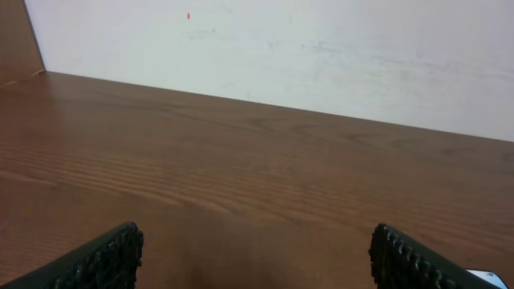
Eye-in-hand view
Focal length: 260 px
Only counting the approach direction, the phone at (486, 275) is forward of the fingertip plane by 12.0 centimetres.
Viewed through the wrist-mounted camera, the phone at (486, 275) is displaced vertically from the gripper's boresight by 18.0 centimetres down.
Taken left-right from the claw, the phone at (486, 275) is located 24.8 centimetres right.
